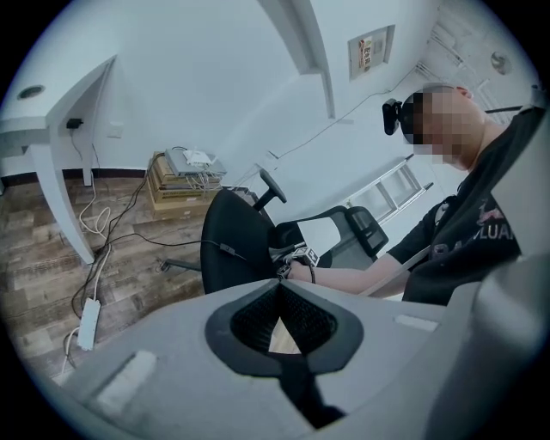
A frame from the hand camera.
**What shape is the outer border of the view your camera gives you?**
It is rounded, with dark corners like a fisheye view.

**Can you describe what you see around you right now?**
I see a room with pale walls and a wood-look floor, where a person in a dark T-shirt is beside a black office chair. There is a white table on the left, a stack of flat items near the wall and cables running across the floor. A ladder leans in the background, and part of a grey device with a black-rimmed opening is close to me.

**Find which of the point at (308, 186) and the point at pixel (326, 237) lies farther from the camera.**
The point at (308, 186).

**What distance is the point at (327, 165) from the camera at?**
132.8 cm.

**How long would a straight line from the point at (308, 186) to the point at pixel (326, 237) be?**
99.2 cm.

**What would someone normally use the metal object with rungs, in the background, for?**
Climbing to reach high places

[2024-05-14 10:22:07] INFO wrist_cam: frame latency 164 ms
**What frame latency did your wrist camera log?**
164 ms

